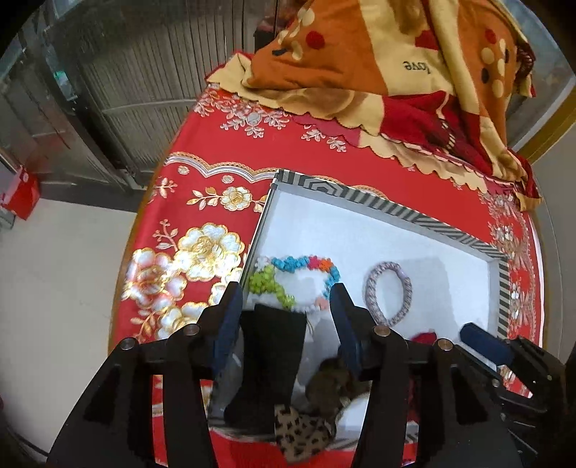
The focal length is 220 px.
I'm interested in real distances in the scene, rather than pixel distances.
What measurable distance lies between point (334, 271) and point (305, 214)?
0.062 meters

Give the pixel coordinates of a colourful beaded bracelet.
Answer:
[324,265]

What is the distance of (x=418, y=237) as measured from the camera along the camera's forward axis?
222 mm

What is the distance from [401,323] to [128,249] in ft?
0.922

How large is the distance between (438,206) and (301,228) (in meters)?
0.197

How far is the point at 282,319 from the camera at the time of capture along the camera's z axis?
0.525 feet

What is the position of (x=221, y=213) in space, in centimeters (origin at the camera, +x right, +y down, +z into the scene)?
(-6.5, -2.0, 21.2)

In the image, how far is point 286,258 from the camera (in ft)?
0.653

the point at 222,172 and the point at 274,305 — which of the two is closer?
the point at 274,305

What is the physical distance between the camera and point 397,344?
6.8cm

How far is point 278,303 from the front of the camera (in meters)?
0.183

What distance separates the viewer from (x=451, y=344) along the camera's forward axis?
62 millimetres

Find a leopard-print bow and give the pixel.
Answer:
(302, 433)

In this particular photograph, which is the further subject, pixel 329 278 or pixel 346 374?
pixel 329 278

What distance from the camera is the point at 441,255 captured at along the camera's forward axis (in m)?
0.219

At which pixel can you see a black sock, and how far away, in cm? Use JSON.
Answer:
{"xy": [268, 361], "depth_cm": 14.0}

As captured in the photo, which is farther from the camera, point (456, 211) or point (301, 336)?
point (456, 211)

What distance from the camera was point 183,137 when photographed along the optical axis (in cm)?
22.6

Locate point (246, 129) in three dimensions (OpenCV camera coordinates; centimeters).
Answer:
(-5.2, -13.1, 25.4)

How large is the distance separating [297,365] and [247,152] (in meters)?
0.221

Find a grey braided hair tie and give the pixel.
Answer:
[375,301]
